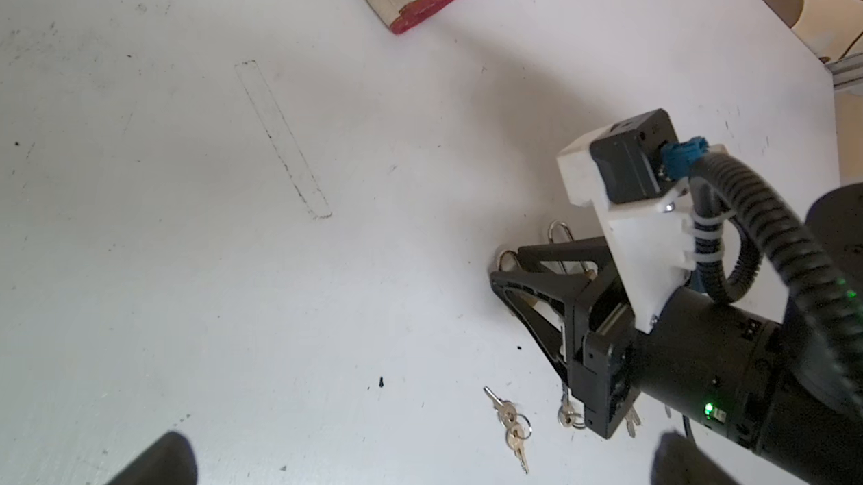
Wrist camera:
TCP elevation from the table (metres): 0.162
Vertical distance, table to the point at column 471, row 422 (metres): 0.000
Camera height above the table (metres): 0.249
